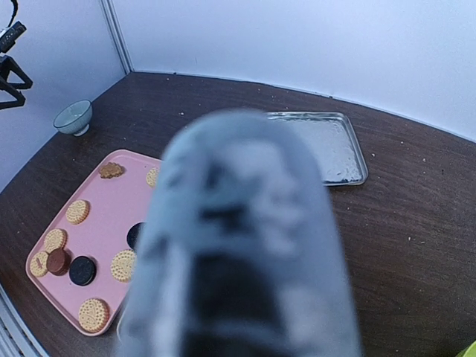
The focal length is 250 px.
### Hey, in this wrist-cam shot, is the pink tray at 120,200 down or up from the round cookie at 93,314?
up

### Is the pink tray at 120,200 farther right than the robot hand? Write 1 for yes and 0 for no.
0

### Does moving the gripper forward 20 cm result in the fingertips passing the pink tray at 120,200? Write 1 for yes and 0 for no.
0

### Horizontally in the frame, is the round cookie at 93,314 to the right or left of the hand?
left

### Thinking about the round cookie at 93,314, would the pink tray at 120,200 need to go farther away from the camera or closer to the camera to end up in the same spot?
closer

